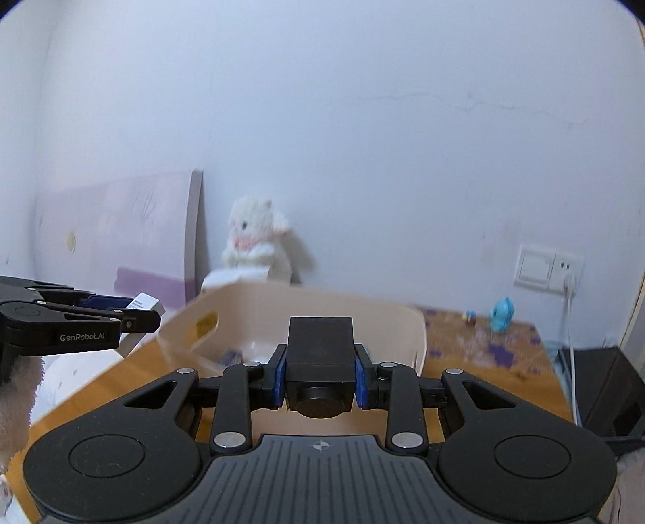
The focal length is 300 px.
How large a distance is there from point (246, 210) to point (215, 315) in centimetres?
26.3

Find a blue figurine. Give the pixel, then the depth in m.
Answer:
[501,315], 0.526 m

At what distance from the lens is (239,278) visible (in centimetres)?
53.7

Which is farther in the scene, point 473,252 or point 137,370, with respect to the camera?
point 473,252

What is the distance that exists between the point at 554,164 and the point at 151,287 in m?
1.068

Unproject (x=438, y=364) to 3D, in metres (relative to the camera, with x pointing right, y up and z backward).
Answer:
(0.193, -0.132, -0.454)

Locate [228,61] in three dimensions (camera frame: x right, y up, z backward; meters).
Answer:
(-0.234, 0.566, -0.593)

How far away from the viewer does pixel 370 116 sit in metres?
0.548

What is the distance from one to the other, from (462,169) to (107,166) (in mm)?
1142

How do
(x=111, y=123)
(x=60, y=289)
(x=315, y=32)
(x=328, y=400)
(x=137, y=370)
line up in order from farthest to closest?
(x=111, y=123), (x=315, y=32), (x=137, y=370), (x=60, y=289), (x=328, y=400)

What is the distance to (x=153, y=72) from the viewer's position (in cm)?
66.7

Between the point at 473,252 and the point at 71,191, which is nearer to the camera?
the point at 473,252

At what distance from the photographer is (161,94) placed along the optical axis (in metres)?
0.686

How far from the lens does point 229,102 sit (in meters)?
0.634

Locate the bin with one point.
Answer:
(323,306)

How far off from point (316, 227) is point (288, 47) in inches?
17.56

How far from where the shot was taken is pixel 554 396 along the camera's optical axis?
1.141ft

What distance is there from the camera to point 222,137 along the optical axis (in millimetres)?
674

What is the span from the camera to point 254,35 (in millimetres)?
548
